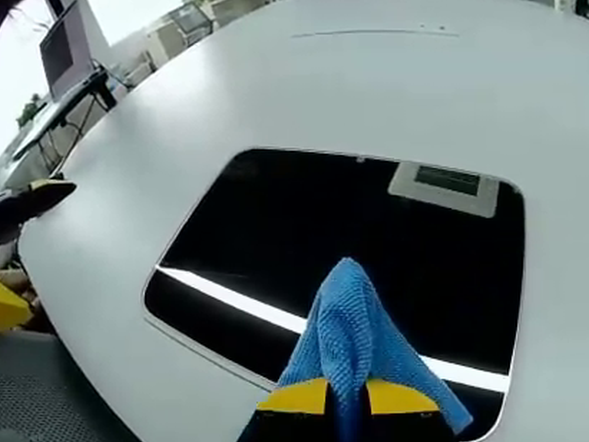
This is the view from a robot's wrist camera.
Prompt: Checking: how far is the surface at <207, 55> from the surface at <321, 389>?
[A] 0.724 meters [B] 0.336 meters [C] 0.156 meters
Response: A

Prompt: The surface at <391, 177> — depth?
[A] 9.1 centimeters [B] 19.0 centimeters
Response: B

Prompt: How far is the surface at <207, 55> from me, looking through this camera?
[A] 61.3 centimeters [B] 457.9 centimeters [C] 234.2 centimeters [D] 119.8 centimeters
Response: A

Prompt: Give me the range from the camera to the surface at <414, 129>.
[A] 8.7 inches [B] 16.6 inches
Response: A

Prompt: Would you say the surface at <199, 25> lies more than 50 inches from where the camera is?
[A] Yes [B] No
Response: A

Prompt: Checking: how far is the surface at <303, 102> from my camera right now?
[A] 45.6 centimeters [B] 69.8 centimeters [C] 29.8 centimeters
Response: C

